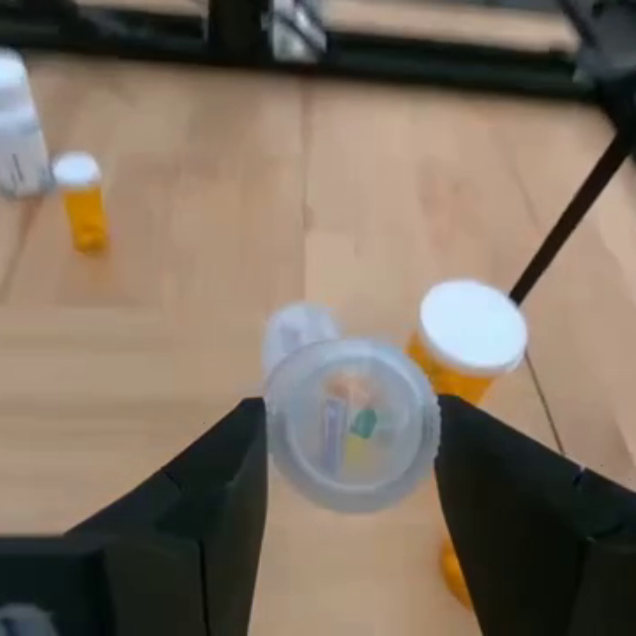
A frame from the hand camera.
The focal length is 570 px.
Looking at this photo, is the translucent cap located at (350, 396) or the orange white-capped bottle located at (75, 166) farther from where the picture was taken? the orange white-capped bottle
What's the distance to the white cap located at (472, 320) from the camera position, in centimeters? 23 cm
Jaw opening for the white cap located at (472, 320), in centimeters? 4 cm
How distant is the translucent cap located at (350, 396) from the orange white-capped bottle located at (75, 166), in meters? 0.29 m
